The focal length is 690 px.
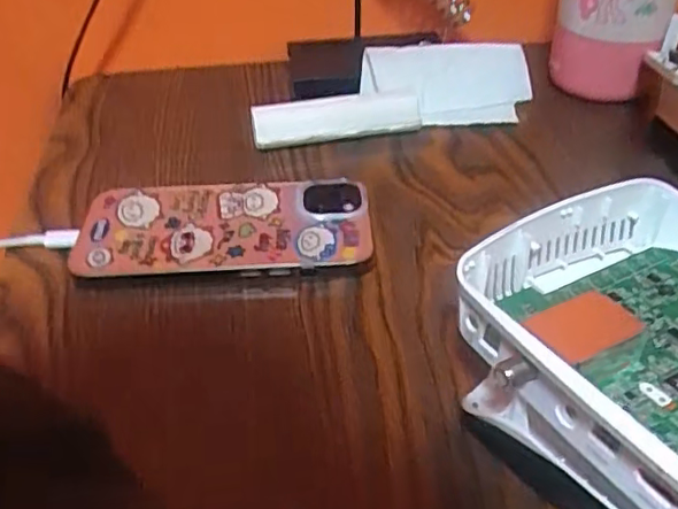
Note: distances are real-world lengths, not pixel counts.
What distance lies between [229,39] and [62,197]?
0.279 m

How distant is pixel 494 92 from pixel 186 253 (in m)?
0.222

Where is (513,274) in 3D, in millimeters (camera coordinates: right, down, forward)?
(68, 8, 269)

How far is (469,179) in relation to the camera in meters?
0.389

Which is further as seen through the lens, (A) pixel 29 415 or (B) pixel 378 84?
(B) pixel 378 84

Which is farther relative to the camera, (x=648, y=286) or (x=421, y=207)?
(x=421, y=207)

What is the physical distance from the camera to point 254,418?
316 mm

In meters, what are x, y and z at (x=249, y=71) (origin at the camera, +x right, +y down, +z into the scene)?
(-0.064, -0.131, 0.497)

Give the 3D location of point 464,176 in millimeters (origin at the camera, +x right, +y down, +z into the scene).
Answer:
(71, -44, 392)

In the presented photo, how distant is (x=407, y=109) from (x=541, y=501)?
25.4 centimetres

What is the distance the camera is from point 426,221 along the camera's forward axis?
0.356 metres

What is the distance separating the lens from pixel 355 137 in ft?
1.382

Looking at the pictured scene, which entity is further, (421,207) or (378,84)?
(378,84)

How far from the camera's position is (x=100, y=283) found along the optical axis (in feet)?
1.077

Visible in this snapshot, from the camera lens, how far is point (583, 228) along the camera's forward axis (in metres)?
0.279

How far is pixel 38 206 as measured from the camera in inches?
16.95

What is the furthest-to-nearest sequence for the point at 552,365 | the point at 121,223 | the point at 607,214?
the point at 121,223 → the point at 607,214 → the point at 552,365

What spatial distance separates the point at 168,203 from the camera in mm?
365

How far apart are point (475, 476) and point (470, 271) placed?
0.073 meters

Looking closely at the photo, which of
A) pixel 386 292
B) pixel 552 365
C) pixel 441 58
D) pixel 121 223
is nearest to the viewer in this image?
pixel 552 365

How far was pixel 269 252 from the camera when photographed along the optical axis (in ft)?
1.080

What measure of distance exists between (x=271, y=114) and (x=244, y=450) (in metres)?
0.198

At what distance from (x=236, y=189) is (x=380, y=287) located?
0.102 m
